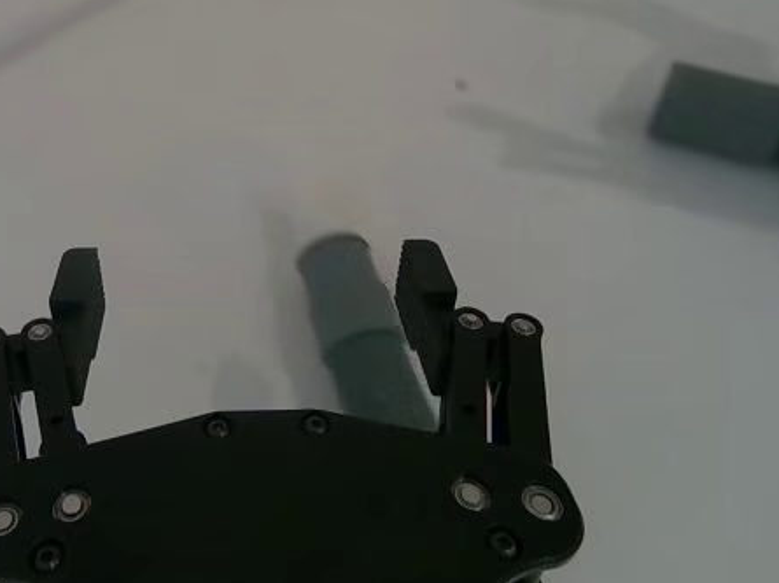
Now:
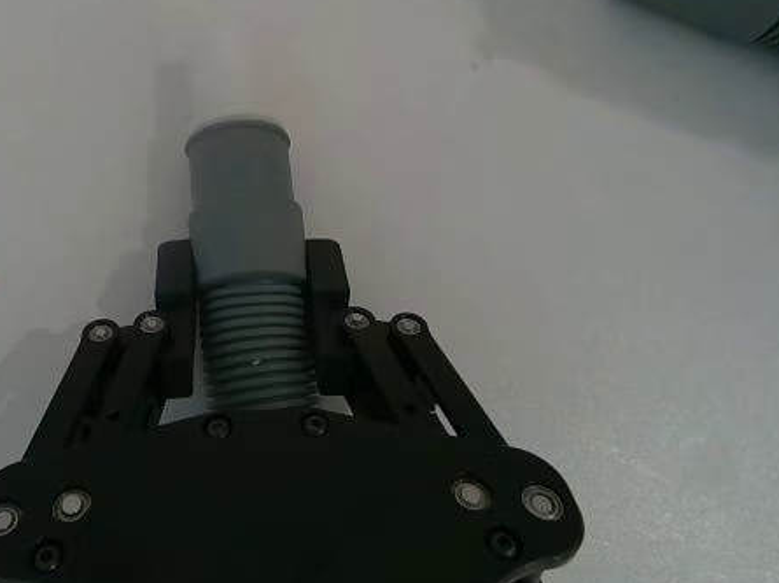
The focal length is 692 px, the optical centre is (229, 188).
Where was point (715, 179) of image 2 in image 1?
[764, 268]
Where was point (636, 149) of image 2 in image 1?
[692, 249]
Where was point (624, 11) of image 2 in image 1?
[664, 149]
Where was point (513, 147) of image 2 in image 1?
[589, 254]
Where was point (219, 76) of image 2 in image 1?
[352, 217]
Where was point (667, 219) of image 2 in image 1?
[728, 300]
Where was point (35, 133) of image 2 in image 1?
[220, 265]
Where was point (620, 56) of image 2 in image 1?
[667, 182]
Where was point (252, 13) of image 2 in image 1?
[372, 172]
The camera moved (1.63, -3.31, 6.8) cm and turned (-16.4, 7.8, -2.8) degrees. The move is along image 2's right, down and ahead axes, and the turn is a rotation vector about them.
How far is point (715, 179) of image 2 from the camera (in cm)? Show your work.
Match in image 1: (764, 268)
Lens distortion: too large to triangulate
Depth by eye ≈ 19.1 cm
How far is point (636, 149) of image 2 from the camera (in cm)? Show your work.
Match in image 1: (692, 249)
Lens distortion: small
Corrected for the turn = (692, 249) rotated by (16.4, -7.8, 2.8) degrees = (572, 71)
Parallax in y = 71 - 149 = -78 px
Pixels from centre = 71 - 188 = -117 px
Depth = (focal length · move down - pixels from centre · move ahead) / parallax = (692 · (-3.31) - (-117) · 6.8) / (-78) = (-2290.52 - (-795.6)) / (-78) = -1494.92 / (-78) = 19.2 cm
